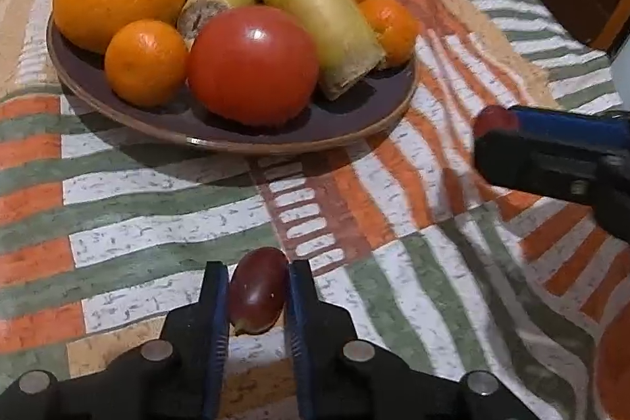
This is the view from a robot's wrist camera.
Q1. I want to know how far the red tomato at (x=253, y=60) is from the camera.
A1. Around 14 cm.

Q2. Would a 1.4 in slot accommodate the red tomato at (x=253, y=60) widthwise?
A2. Nope.

